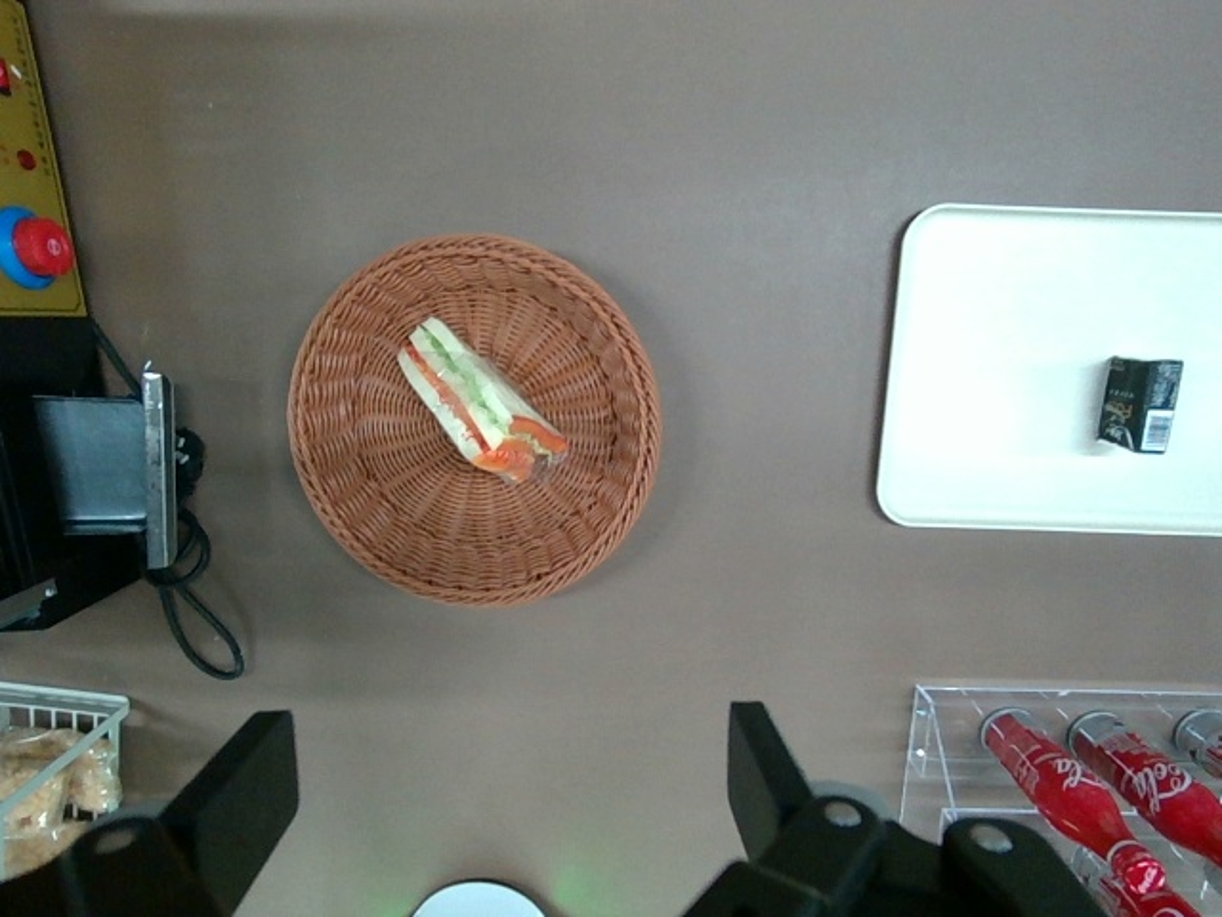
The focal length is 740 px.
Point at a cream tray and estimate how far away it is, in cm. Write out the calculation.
Position in the image: (993, 423)
Opposite edges: (1048, 529), (1058, 208)
Apparent span = sqrt((1058 - 1048)^2 + (529 - 208)^2) = 321 px
True span ≈ 26.8 cm
Depth = focal length * true span / apparent span = 740 * 26.8 / 321 = 61.8 cm
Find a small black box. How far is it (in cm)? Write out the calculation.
Position in the image: (1142, 405)
Opposite edges: (1130, 449), (1146, 361)
Apparent span = sqrt((1146 - 1130)^2 + (449 - 361)^2) = 89 px
True span ≈ 7.0 cm
Depth = focal length * true span / apparent span = 740 * 7.0 / 89 = 58.2 cm
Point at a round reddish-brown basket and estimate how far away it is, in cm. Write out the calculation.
Position in the image: (382, 516)
Opposite edges: (289, 410), (659, 430)
Apparent span = sqrt((659 - 289)^2 + (430 - 410)^2) = 371 px
True span ≈ 29.2 cm
Depth = focal length * true span / apparent span = 740 * 29.2 / 371 = 58.2 cm
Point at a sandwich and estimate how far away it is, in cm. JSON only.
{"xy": [482, 402], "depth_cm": 52.5}
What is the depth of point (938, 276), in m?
0.602
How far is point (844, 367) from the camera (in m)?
0.620
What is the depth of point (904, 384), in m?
0.620
